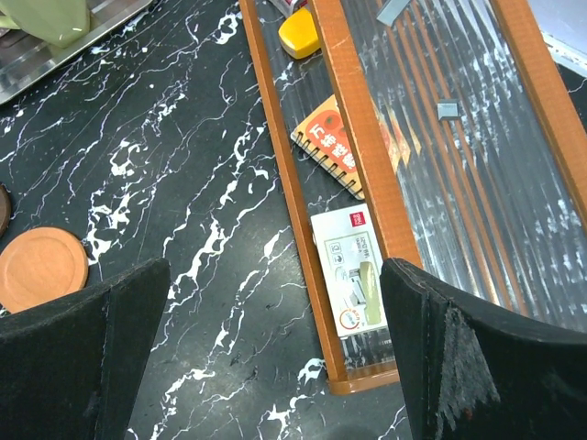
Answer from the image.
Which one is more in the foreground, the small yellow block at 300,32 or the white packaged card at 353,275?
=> The white packaged card
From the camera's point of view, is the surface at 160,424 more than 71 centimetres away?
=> No
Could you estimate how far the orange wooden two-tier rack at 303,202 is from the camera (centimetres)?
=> 35.9 centimetres
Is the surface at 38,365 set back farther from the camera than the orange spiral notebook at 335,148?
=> No
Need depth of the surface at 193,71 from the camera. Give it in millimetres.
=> 406 millimetres
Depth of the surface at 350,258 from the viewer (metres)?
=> 0.323 metres
